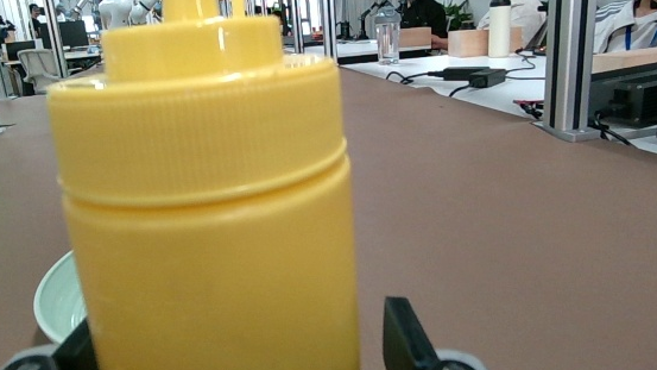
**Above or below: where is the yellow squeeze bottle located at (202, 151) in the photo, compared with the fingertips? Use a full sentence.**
The yellow squeeze bottle located at (202, 151) appears above the fingertips in the photo.

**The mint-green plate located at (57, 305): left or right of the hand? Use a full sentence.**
With respect to the fingers, the mint-green plate located at (57, 305) is located on the left.

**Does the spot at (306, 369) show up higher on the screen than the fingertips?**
No.

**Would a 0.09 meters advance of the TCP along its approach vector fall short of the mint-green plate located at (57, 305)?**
yes

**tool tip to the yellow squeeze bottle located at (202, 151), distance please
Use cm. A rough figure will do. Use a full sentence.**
The distance from the fingertips to the yellow squeeze bottle located at (202, 151) is 10 centimeters.

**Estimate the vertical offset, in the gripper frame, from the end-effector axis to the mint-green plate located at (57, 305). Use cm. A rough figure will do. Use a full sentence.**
The up/down move of the end effector in its own frame that lines it up with the mint-green plate located at (57, 305) is 5 centimeters down.

